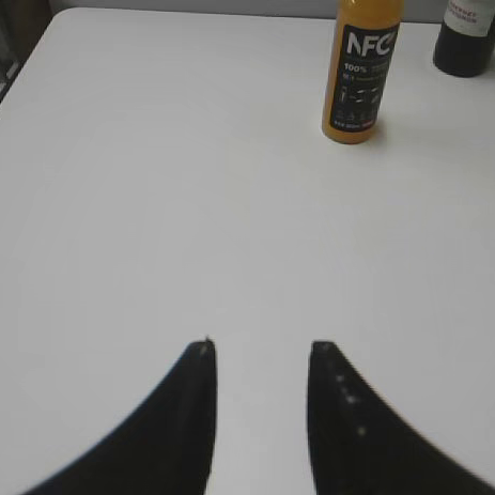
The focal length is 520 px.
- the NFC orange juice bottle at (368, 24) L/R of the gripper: right
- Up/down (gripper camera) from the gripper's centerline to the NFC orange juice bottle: up
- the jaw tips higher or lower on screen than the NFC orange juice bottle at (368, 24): lower
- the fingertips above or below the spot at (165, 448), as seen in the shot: above
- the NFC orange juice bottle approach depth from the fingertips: 353 millimeters
